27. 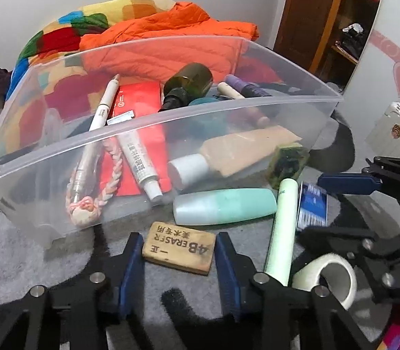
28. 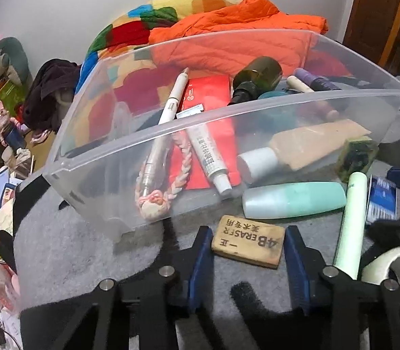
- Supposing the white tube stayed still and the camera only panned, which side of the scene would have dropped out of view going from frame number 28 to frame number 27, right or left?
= left
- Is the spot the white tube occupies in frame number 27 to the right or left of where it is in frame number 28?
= left
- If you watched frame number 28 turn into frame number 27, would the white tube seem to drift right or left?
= left
